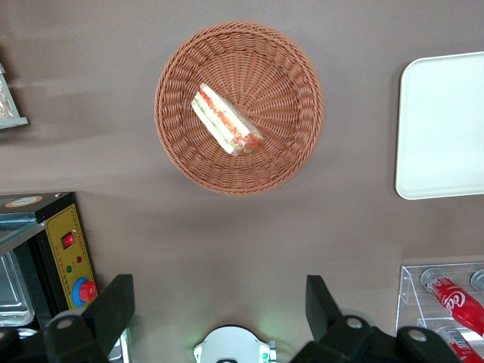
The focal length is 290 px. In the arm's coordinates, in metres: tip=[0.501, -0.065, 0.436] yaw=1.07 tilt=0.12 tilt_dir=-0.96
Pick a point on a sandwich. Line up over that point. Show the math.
Sandwich: pixel (226, 120)
Spot straight below the gripper: (247, 154)
Gap right in the picture ≈ -0.029 m
Gap up in the picture ≈ 0.070 m
Picture right, in the arm's axes = (cos(yaw), sin(yaw)) = (cos(1.07), sin(1.07)) = (0.480, 0.877)
Picture up, in the arm's axes = (-sin(yaw), cos(yaw)) = (-0.877, 0.480)
Move = gap right * picture right + gap up * picture up = -0.029 * (0.480, 0.877) + 0.070 * (-0.877, 0.480) = (-0.075, 0.008) m
New position = tip + move = (0.501, -0.065) + (-0.075, 0.008) = (0.426, -0.057) m
Distance to move = sqrt((-0.075)^2 + 0.008^2) = 0.075 m
Lined up to begin with (within 0.02 m)? 0.075 >= 0.02, so no
